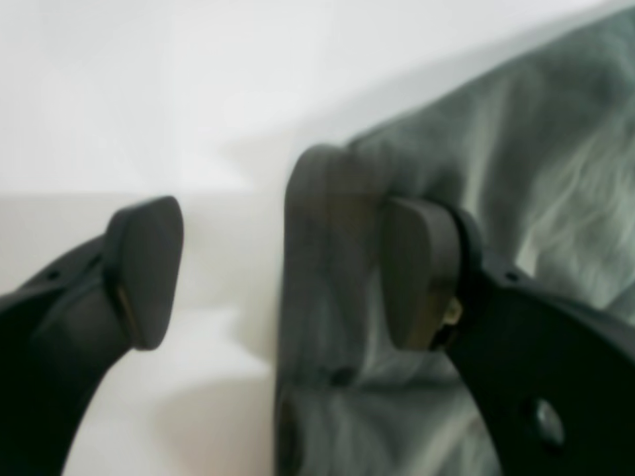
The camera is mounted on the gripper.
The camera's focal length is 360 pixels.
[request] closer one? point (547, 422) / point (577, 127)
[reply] point (547, 422)
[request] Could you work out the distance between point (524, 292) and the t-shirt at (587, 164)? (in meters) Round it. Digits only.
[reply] 0.10
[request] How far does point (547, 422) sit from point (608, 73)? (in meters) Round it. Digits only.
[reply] 0.14
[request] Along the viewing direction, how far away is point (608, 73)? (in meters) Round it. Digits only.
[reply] 0.14
